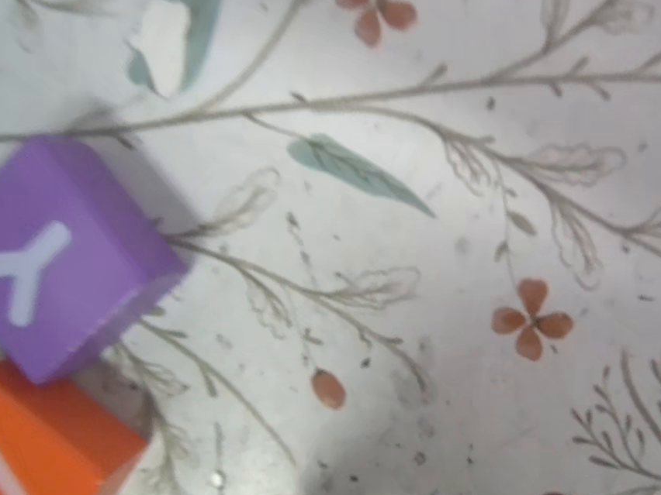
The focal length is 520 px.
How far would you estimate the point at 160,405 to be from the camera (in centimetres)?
11.1

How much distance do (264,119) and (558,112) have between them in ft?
0.182

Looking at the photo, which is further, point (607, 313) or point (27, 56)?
point (27, 56)

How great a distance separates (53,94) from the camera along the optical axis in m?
0.114

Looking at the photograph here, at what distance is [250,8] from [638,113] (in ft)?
0.245

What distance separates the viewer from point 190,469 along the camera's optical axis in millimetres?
110

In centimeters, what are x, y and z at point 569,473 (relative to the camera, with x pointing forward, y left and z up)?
(9.5, -4.8, -4.2)

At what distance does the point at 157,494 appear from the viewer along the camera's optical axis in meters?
0.112

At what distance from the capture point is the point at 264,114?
4.17 inches

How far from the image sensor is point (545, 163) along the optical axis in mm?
95

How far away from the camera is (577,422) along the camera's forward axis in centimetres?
9.4

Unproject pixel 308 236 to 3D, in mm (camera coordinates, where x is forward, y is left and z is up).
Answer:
(105, 3, 1)

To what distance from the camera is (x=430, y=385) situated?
100 mm

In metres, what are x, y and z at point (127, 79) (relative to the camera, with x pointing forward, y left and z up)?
(0.111, 0.037, 0.029)

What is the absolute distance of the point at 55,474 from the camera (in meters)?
0.098

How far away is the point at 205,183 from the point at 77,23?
0.037 meters
